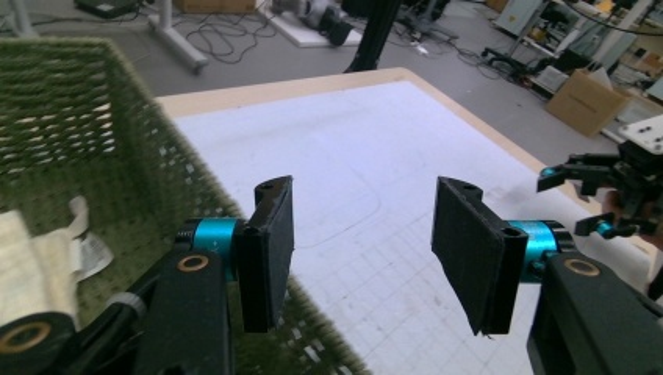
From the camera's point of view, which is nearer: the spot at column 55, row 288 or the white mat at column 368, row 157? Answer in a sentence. The spot at column 55, row 288 and the white mat at column 368, row 157 differ in depth, and the closer of them is the spot at column 55, row 288.
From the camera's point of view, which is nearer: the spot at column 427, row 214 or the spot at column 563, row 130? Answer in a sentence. The spot at column 427, row 214 and the spot at column 563, row 130 differ in depth, and the closer of them is the spot at column 427, row 214.
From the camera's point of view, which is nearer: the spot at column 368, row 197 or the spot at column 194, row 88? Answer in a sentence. The spot at column 368, row 197 and the spot at column 194, row 88 differ in depth, and the closer of them is the spot at column 368, row 197.
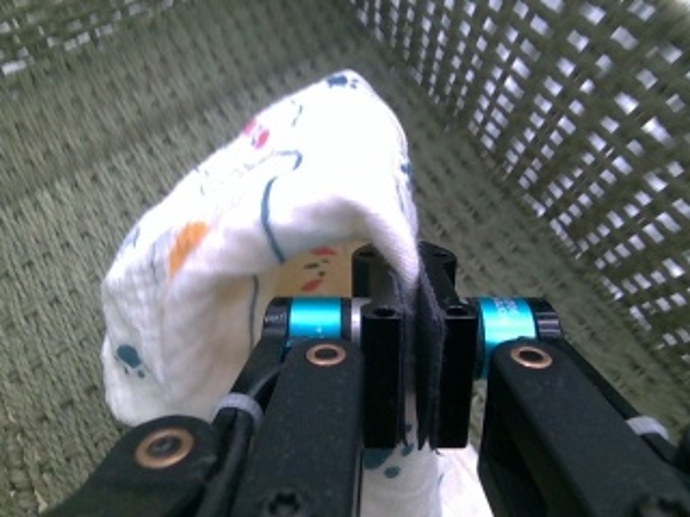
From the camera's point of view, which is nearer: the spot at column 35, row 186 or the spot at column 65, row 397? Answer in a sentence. The spot at column 35, row 186 and the spot at column 65, row 397 differ in depth, and the closer of them is the spot at column 65, row 397.
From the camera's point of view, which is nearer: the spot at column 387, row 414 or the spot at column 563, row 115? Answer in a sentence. The spot at column 387, row 414 and the spot at column 563, row 115 differ in depth, and the closer of them is the spot at column 387, row 414.
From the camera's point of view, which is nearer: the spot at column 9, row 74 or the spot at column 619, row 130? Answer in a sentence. The spot at column 9, row 74 and the spot at column 619, row 130 differ in depth, and the closer of them is the spot at column 619, row 130.
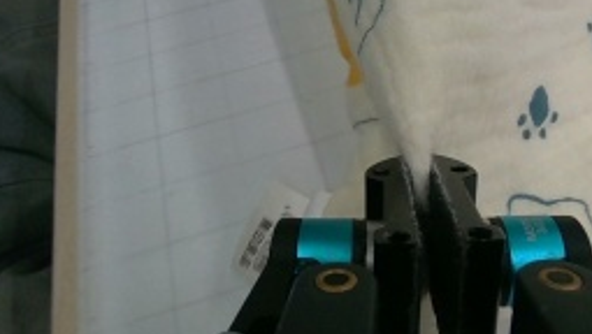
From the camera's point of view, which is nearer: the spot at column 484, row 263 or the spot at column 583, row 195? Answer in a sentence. The spot at column 484, row 263 and the spot at column 583, row 195 differ in depth, and the closer of them is the spot at column 484, row 263.
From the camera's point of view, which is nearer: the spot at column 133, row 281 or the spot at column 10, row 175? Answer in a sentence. The spot at column 133, row 281 and the spot at column 10, row 175 differ in depth, and the closer of them is the spot at column 133, row 281.
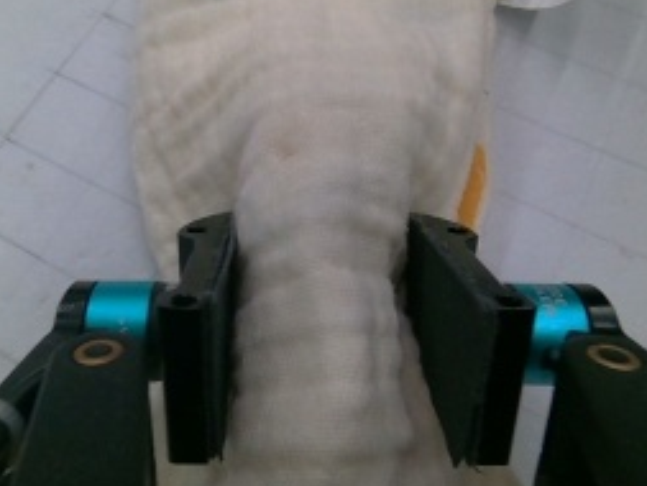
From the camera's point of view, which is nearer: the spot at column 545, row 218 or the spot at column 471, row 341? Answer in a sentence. The spot at column 545, row 218 and the spot at column 471, row 341 differ in depth, and the closer of them is the spot at column 471, row 341.
